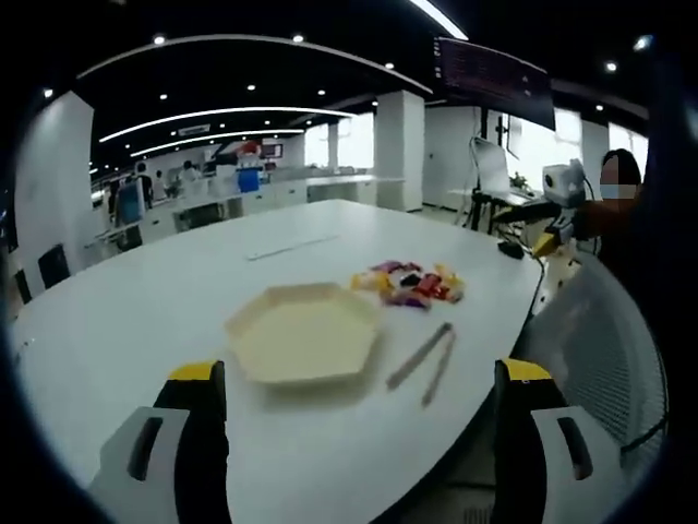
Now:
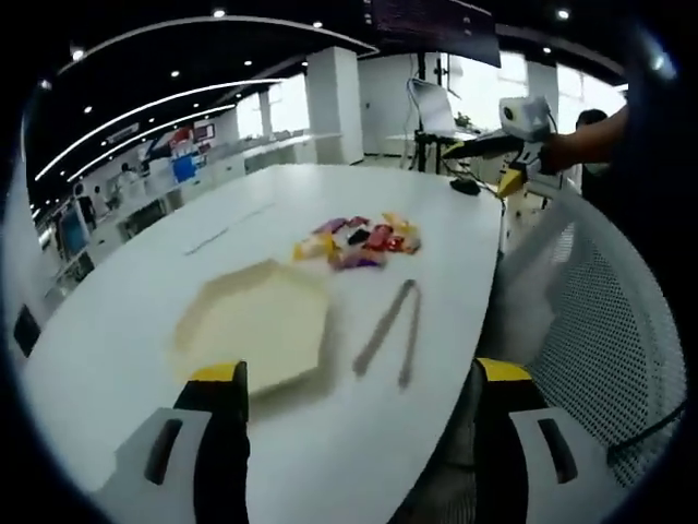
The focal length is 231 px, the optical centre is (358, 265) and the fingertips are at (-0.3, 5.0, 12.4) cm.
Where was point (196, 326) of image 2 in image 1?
[254, 321]
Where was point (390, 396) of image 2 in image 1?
[413, 411]
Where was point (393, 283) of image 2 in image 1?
[433, 324]
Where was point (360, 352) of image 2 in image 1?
[395, 371]
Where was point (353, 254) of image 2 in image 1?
[403, 294]
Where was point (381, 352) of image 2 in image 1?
[412, 376]
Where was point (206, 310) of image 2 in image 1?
[265, 310]
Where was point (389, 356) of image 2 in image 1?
[419, 380]
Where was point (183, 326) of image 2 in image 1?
[240, 318]
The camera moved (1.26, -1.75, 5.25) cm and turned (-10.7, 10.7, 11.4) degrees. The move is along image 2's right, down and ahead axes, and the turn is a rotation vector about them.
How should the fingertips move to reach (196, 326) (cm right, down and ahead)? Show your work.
In image 1: (254, 321)
Lens distortion: too large to triangulate
Depth by eye: about 24.5 cm
Right of the camera: about -21.6 cm
Down from the camera: about 8.2 cm
From the fingertips = (right, down, depth) - fingertips = (-21.6, 8.2, 24.5) - (-0.3, 5.0, 12.4) = (-21.3, 3.2, 12.1) cm
Would the fingertips close on that exact spot? no
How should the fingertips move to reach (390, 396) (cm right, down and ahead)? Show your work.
In image 1: (413, 411)
Lens distortion: too large to triangulate
Depth by eye: about 18.4 cm
Right of the camera: about 2.9 cm
Down from the camera: about 11.9 cm
From the fingertips = (right, down, depth) - fingertips = (2.9, 11.9, 18.4) - (-0.3, 5.0, 12.4) = (3.2, 6.9, 6.0) cm
Would the fingertips close on that exact spot? no
